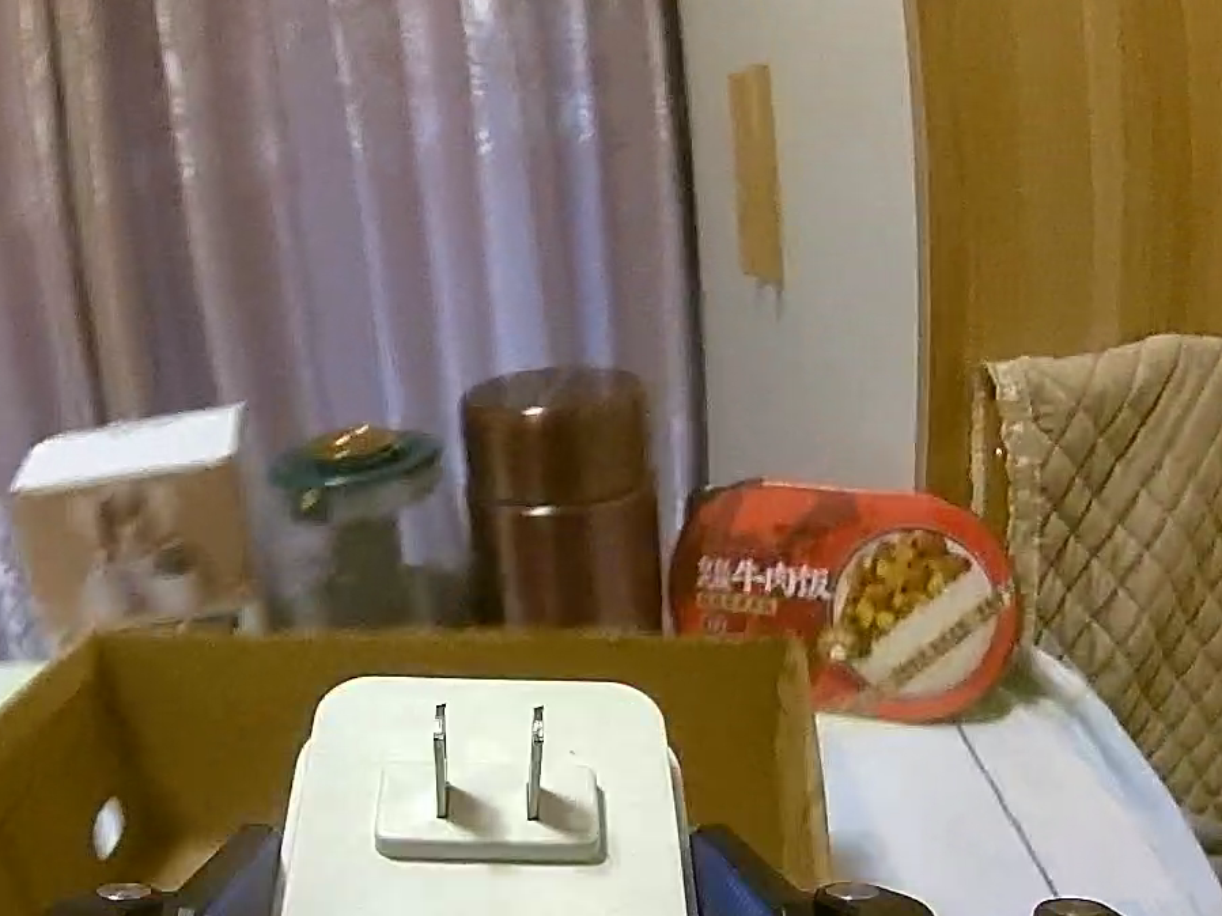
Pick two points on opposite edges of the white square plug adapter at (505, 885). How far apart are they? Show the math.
Actual size ≈ 5.0 cm
Edge pixels: (281, 881), (693, 890)
Apparent size = √((693 − 281)² + (890 − 881)²) = 412 px
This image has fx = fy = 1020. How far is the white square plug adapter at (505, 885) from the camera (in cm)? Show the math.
Distance from the camera = focal length × actual size / apparent size = 1020 × 5.0 / 412 = 12.4 cm
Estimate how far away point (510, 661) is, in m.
0.422
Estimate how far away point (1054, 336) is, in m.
0.592
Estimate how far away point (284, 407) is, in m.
1.480
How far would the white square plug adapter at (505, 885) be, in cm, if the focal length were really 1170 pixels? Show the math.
Distance from the camera = focal length × actual size / apparent size = 1170 × 5.0 / 412 = 14.2 cm
